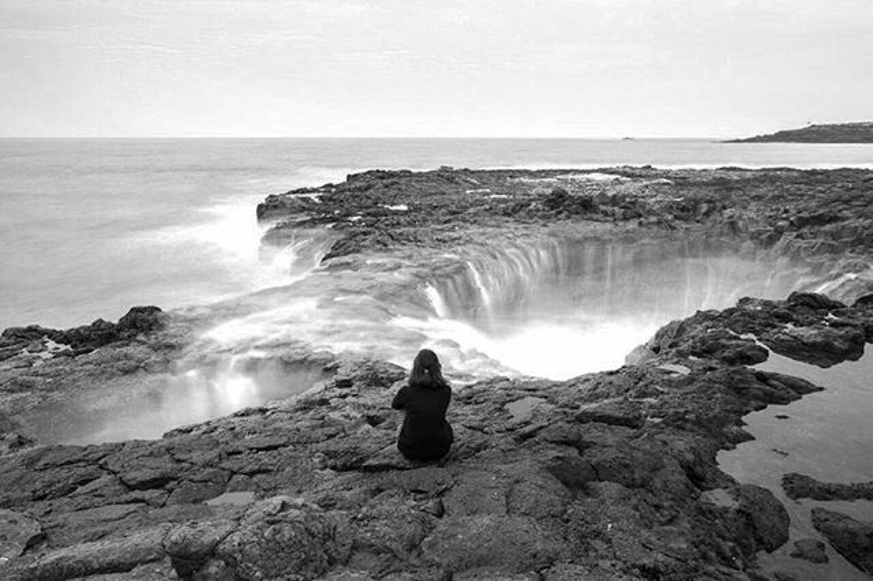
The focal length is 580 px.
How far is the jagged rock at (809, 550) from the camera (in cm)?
556.6
